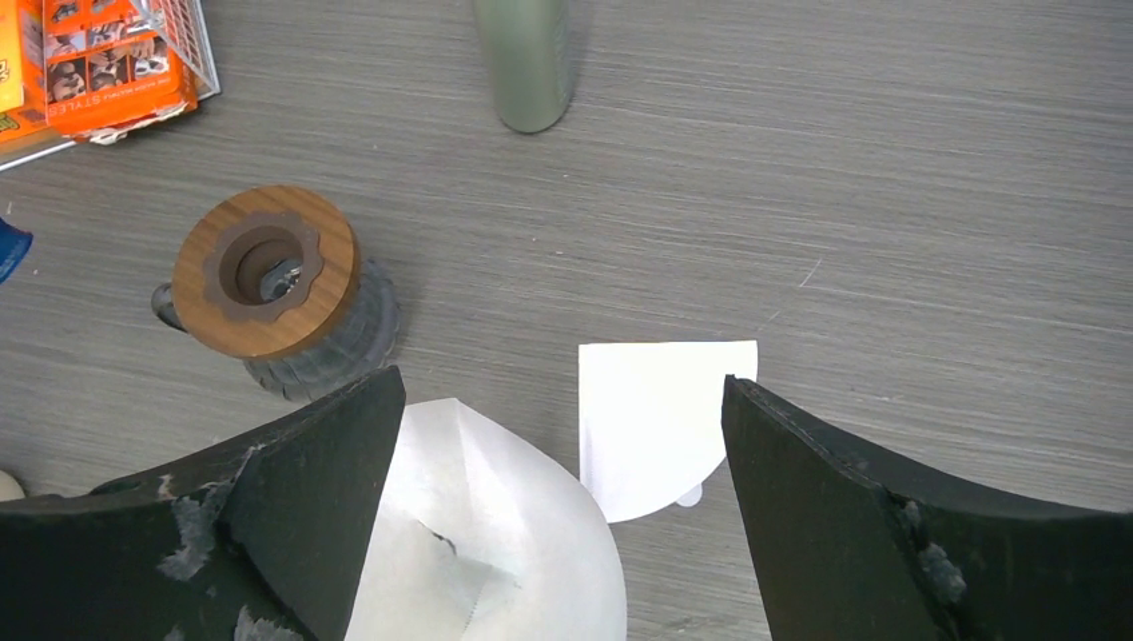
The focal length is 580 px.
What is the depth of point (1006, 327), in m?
0.389
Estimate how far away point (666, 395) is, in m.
0.385
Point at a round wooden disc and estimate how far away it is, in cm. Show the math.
Pixel: (246, 339)
Endpoints: (174, 272), (360, 272)
Apparent size = 360 − 174 = 186 px
Actual size ≈ 10.2 cm
Depth = focal length × actual size ÷ apparent size = 580 × 10.2 ÷ 186 = 31.8 cm
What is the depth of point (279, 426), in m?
0.105
